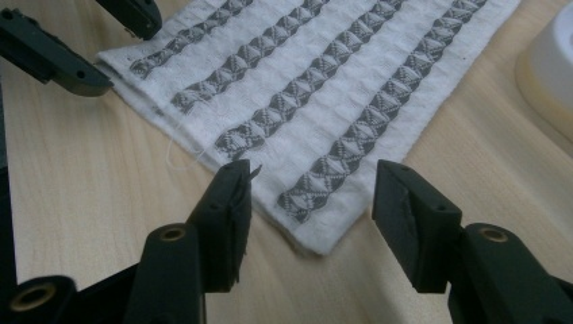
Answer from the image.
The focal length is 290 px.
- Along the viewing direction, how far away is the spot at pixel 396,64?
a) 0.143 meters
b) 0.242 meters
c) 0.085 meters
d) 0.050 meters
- a
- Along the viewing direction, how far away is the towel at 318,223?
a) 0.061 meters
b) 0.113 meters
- b
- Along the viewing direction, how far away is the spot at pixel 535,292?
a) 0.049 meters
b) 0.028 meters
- a
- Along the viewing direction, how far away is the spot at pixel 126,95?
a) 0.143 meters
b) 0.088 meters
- a
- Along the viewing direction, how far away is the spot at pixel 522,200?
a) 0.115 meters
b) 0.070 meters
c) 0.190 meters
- a
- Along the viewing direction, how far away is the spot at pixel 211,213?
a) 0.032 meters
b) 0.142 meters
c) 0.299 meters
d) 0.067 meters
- d
